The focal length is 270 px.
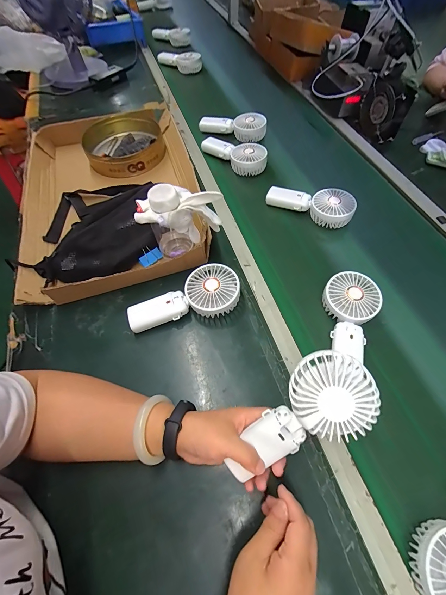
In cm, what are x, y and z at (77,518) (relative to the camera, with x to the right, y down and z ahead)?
(-17.4, 26.4, 33.0)

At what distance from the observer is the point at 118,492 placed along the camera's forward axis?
1.101 feet

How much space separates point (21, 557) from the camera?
0.684 ft

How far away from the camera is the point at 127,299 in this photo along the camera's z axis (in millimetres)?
475

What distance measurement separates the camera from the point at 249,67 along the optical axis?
42.20 inches

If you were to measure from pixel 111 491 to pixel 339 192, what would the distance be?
0.63 m

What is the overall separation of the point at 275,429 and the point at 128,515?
0.21m

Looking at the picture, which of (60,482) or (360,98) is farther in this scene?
(360,98)

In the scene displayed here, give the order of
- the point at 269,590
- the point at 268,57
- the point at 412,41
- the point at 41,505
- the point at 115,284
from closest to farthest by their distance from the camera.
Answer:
1. the point at 269,590
2. the point at 41,505
3. the point at 115,284
4. the point at 412,41
5. the point at 268,57

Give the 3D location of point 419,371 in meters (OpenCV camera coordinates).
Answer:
(0.308, 0.115, 0.416)

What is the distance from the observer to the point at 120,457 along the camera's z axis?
0.33 meters

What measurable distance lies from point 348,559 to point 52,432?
0.36 m

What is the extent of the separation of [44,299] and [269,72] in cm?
115.6

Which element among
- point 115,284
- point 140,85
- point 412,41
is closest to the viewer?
point 115,284

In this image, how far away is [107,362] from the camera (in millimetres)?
423

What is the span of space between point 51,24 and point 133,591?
3.861ft

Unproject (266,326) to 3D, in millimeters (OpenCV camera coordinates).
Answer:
(72, 48, 441)

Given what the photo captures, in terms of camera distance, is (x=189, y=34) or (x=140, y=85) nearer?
(x=140, y=85)

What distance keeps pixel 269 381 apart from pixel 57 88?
1.00 meters

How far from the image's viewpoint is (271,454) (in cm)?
28.9

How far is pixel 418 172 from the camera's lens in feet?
2.14

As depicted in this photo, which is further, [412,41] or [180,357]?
[412,41]

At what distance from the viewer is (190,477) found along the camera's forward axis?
1.125ft
